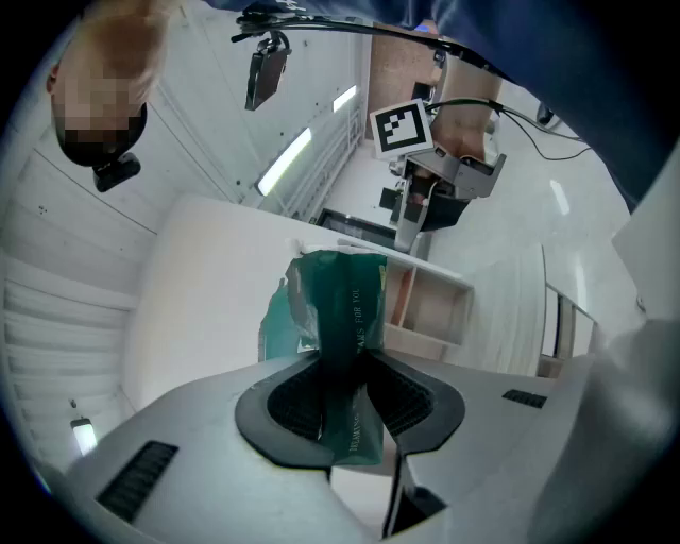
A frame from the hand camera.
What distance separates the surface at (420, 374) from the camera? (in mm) 66
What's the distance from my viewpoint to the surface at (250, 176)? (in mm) 1807
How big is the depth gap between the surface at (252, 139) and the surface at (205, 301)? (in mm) 873
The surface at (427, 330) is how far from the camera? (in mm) 682
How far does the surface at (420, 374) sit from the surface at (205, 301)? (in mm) 1057
